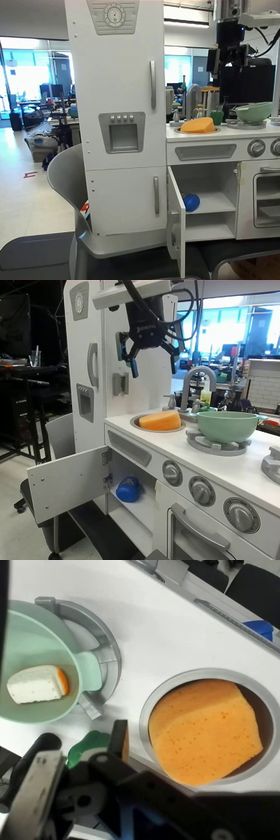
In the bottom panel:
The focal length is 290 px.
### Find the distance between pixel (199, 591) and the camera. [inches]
24.0

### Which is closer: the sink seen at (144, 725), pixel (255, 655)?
pixel (255, 655)

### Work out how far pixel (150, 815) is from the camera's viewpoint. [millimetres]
82

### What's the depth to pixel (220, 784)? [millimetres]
358

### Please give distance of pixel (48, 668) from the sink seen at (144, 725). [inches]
5.1

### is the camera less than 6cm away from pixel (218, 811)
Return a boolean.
False

